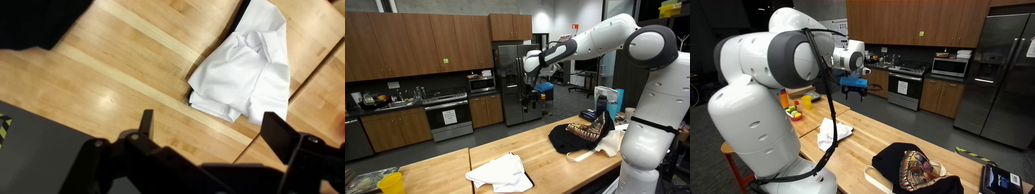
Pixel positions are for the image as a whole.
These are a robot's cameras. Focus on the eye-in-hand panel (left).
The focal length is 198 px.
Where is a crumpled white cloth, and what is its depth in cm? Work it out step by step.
Pixel: (237, 75)
Endpoints: (206, 57), (288, 64)
Apparent size = sqrt((288 - 206)^2 + (64 - 57)^2) = 82 px
True size ≈ 19.3 cm
Depth = focal length * true size / apparent size = 198 * 19.3 / 82 = 46.6 cm
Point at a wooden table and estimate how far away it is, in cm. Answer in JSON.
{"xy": [129, 67], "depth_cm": 47.0}
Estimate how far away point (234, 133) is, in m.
0.59
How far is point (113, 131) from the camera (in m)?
0.54
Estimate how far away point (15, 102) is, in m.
0.47
